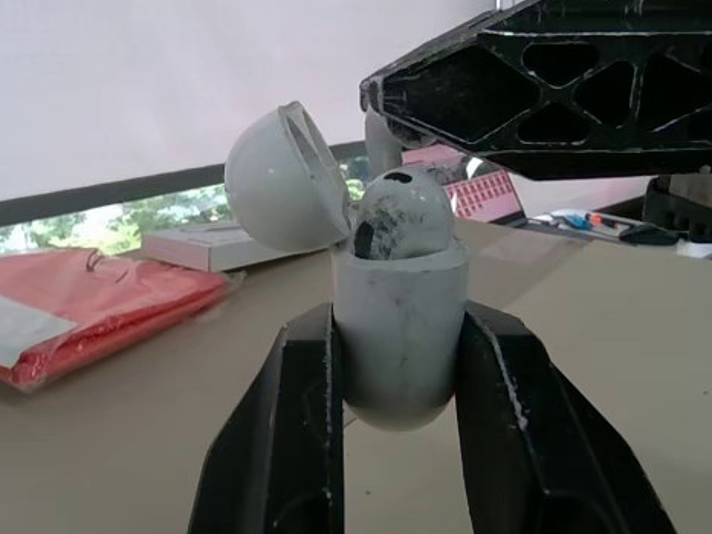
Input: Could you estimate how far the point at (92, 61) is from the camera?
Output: That's 71.6 centimetres.
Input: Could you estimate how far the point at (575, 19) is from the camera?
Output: That's 8.5 centimetres.
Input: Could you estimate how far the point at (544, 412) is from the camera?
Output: That's 6.7 centimetres.
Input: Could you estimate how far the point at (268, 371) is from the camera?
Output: That's 7.7 centimetres.
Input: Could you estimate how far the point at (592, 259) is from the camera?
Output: That's 57.3 centimetres.
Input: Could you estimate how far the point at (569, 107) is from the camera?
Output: That's 8.9 centimetres.
